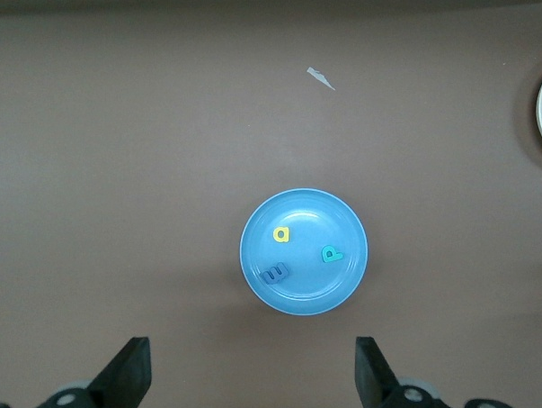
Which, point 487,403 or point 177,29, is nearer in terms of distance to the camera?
point 487,403

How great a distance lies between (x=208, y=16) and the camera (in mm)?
553

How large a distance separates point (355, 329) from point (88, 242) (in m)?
0.454

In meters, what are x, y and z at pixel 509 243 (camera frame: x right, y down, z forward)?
(0.388, 0.064, 0.555)

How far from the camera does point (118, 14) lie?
55.4 centimetres

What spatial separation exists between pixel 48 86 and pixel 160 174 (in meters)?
0.224

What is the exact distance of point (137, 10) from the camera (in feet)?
1.815

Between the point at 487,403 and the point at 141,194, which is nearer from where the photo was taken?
the point at 487,403

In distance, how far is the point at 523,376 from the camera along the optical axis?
0.558 metres

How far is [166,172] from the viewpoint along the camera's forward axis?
558 millimetres

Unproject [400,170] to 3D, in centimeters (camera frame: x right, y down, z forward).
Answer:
(20.7, -5.3, 55.5)

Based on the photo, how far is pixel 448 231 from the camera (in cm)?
55.6

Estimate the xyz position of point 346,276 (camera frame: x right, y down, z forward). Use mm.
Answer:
(120, 114, 547)

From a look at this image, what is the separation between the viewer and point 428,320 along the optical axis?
1.832 feet

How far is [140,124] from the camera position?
55.7 centimetres

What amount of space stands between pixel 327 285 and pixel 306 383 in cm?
16.7

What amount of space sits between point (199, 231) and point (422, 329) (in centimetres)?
39.7

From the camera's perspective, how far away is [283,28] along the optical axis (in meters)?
0.552

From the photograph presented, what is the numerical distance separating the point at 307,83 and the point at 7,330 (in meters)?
0.629

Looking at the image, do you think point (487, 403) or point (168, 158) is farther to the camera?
point (168, 158)

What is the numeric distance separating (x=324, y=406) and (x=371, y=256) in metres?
0.259
